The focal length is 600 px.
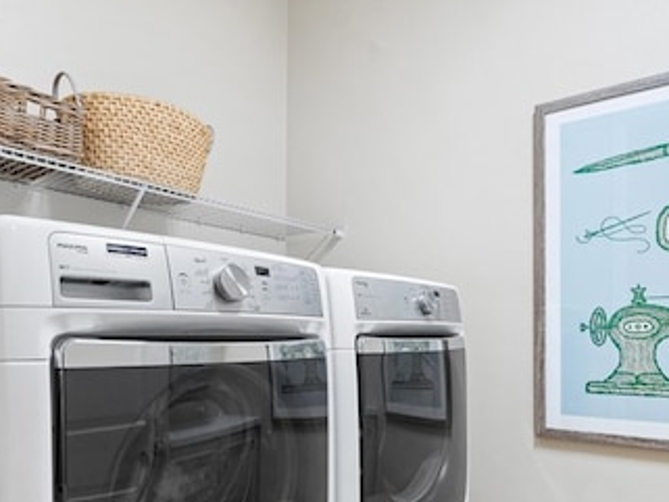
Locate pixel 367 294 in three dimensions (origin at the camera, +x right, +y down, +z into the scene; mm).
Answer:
(74, 106, 1362)

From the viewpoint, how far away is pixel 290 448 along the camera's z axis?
1050 mm

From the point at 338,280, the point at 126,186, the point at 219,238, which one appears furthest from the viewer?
the point at 219,238

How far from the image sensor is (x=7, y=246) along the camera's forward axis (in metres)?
0.74

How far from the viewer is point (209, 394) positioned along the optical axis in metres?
0.91

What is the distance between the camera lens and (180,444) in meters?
0.87

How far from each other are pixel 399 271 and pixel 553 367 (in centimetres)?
64

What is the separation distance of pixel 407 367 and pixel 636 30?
47.1 inches

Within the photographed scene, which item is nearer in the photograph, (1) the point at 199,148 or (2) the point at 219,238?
(1) the point at 199,148

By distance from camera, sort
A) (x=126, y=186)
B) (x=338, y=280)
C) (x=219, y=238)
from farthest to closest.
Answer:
(x=219, y=238)
(x=126, y=186)
(x=338, y=280)

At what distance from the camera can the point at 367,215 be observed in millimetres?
2282

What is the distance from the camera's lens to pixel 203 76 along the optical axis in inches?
87.6

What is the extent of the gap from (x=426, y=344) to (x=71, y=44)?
4.40 ft

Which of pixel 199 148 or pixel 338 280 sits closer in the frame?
pixel 338 280

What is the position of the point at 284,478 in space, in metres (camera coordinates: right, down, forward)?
(-0.09, 0.42, 1.04)

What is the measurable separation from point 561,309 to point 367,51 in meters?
1.22

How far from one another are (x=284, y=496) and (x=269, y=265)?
42 cm

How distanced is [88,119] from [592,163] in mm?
1412

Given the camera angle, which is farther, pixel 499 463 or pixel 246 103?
pixel 246 103

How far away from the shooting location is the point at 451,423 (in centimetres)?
155

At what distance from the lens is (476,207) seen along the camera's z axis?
203 cm

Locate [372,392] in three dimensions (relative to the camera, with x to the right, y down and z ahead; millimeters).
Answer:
(83, 323, 1314)

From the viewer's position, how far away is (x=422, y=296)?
153 cm
